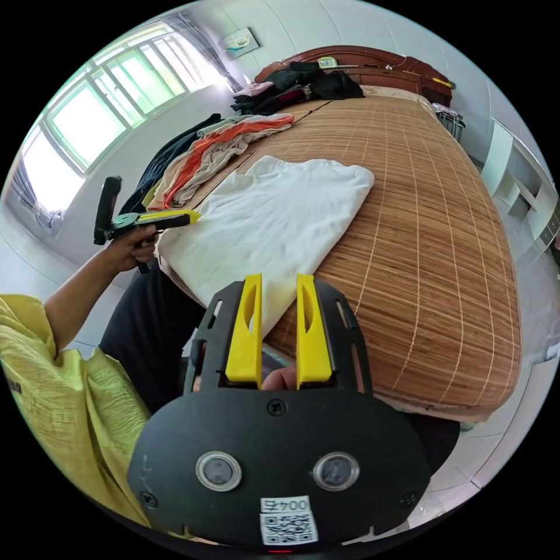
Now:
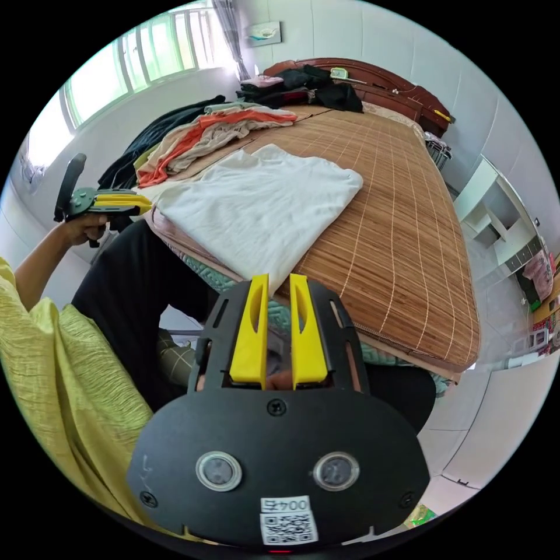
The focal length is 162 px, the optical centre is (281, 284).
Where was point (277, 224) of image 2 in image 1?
[266, 262]
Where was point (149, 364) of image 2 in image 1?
[169, 398]
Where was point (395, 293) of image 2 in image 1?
[418, 338]
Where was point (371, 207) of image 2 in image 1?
[389, 209]
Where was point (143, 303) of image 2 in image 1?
[161, 343]
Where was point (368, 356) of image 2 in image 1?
hidden
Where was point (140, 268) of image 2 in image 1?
[156, 309]
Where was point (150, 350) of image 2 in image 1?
[170, 386]
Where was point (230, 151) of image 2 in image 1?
[229, 172]
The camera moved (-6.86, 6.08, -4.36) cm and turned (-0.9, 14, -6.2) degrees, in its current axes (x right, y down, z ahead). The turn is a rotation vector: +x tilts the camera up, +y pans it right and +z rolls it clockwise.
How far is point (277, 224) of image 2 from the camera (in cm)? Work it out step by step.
Same point in image 1: (266, 262)
Lens distortion: small
Without the rotation = (266, 262) rotated by (0.9, -14, 6.2) degrees = (227, 254)
Shift in x = 227 - 277 = -50 px
Pixels from centre = 227 - 281 = -54 px
Depth = (focal length · move right - pixels from centre · move ahead) / shift = (162 · (-6.86) - (-54) · (-4.36)) / (-50) = (-1111.32 - 235.44) / (-50) = -1346.76 / (-50) = 26.9 cm
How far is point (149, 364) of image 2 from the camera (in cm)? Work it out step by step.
Same point in image 1: (169, 398)
Lens distortion: too large to triangulate
Depth by eye ≈ 22.4 cm
